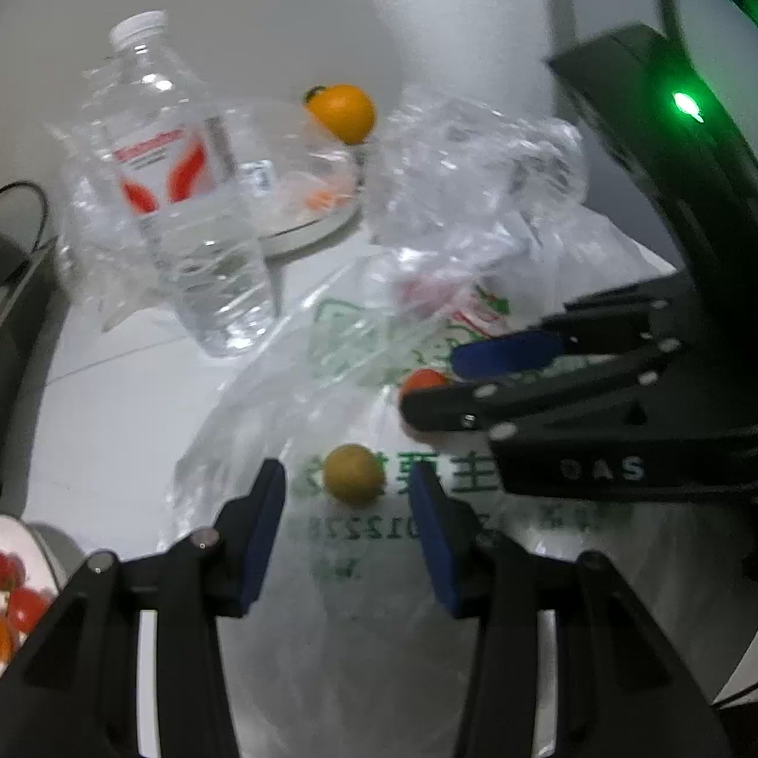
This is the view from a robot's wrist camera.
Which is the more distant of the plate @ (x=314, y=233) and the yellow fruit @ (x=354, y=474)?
That would be the plate.
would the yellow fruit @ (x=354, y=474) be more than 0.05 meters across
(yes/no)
no
